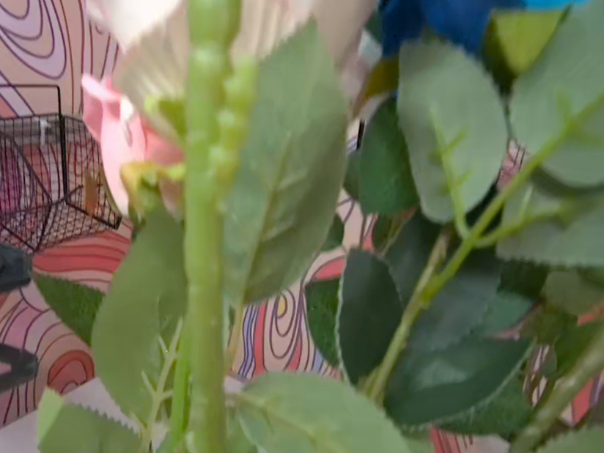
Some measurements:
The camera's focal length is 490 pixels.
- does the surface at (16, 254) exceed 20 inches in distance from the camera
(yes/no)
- No.
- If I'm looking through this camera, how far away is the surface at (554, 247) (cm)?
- 13.5 centimetres.
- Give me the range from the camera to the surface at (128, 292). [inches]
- 5.7 inches.
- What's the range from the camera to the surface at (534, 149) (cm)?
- 12.2 centimetres.
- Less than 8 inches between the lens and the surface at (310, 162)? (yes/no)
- Yes.
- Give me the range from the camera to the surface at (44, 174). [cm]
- 63.9 centimetres.
